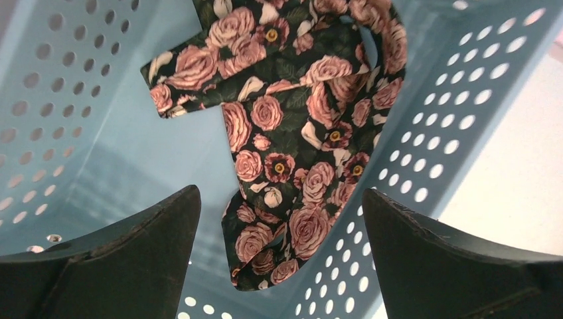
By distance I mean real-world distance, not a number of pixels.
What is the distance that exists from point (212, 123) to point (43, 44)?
102mm

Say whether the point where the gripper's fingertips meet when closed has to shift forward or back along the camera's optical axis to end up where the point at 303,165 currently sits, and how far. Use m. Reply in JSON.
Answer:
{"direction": "forward", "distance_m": 0.055}

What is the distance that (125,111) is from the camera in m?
0.203

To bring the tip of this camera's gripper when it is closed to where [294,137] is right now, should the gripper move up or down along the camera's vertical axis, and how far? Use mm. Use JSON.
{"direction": "up", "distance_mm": 33}

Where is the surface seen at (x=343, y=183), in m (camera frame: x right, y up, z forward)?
(0.039, -0.015, 0.184)

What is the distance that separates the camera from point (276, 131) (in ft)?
0.652

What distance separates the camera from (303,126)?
196 millimetres

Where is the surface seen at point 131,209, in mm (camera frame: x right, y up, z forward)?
(-115, -37, 216)

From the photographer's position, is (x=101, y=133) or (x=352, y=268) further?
(x=101, y=133)

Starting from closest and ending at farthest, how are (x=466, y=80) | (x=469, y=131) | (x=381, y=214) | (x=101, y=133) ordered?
(x=381, y=214) < (x=469, y=131) < (x=466, y=80) < (x=101, y=133)

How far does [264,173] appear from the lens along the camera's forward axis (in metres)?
0.210

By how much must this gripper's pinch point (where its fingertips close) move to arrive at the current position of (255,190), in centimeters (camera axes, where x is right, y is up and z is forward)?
(-1.8, -0.5, 6.3)

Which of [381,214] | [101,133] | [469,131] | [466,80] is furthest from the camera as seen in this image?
[101,133]

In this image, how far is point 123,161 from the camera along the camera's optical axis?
0.210m

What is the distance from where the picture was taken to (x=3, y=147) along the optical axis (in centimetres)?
13.7

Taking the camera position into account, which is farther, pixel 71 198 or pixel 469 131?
pixel 71 198

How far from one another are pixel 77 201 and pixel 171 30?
0.472ft

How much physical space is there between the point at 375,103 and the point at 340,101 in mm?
31

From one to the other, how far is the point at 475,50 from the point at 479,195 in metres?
0.128

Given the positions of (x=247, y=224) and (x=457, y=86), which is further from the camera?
(x=247, y=224)

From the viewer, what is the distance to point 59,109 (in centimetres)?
15.9

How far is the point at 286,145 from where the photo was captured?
0.201 m

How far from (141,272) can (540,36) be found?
0.641ft

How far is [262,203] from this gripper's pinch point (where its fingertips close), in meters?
0.068

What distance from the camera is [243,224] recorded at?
20.6 cm

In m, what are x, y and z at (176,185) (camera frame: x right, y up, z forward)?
(-0.081, -0.019, 0.216)

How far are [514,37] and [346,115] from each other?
9.7cm
